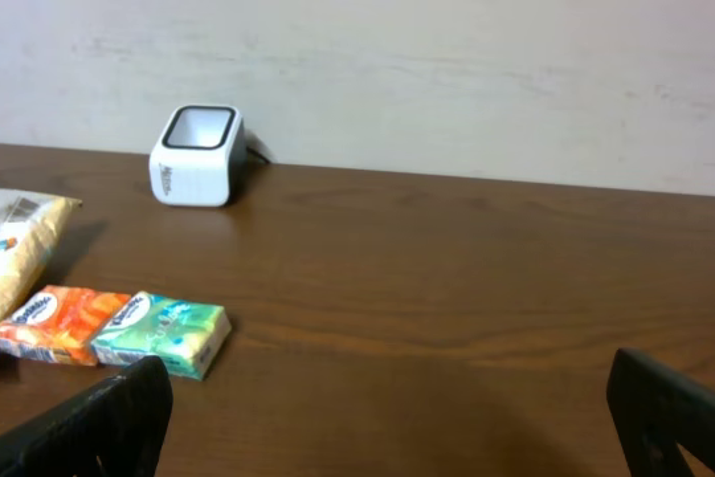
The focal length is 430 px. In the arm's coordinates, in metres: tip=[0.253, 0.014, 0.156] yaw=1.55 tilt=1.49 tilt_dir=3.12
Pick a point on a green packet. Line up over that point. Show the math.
Green packet: at (171, 329)
Where the gripper would land: below the picture
Gap right in the picture: about -0.137 m
Gap up in the picture: about 0.153 m
Picture right, in the arm's axes = (cos(yaw), sin(yaw)) = (cos(1.55), sin(1.55)) = (0.021, 1.000)
Picture up, in the arm's axes = (-sin(yaw), cos(yaw)) = (-1.000, 0.021)
Move = gap right * picture right + gap up * picture up = -0.137 * (0.021, 1.000) + 0.153 * (-1.000, 0.021) = (-0.156, -0.134) m
New position = tip + move = (0.253, 0.014) + (-0.156, -0.134) = (0.097, -0.120) m
Length of the move = sqrt((-0.156)^2 + (-0.134)^2) = 0.206 m
Already lined up (within 0.02 m)? 0.206 >= 0.02, so no
